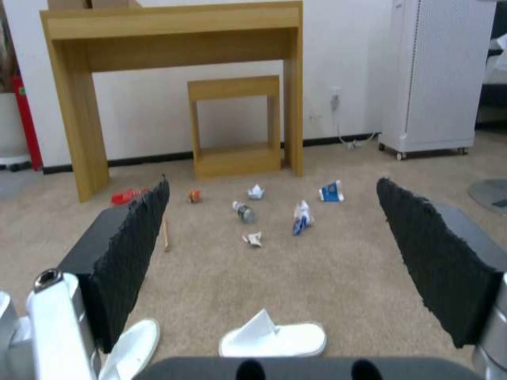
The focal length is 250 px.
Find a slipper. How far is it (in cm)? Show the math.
Location: (259, 339)
Edge pixels: (227, 333), (325, 333)
Size in pixels = 325 - 227 = 98 px
Actual size: about 25.1 cm
Distance from the camera = focal length * actual size / size in pixels = 250 * 25.1 / 98 = 64.0 cm
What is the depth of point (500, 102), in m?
2.27
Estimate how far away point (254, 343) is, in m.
0.62
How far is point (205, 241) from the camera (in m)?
1.07
